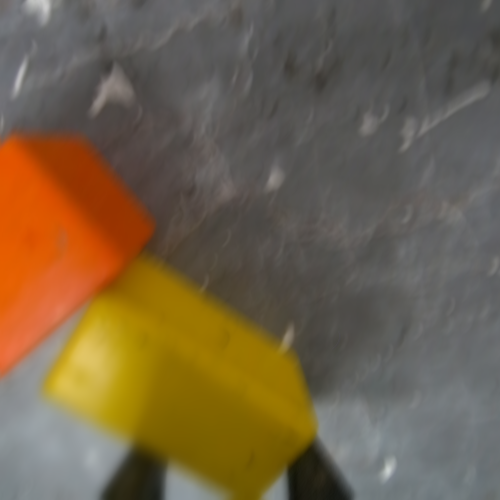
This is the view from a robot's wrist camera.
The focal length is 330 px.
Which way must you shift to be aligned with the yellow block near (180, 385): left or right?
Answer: left
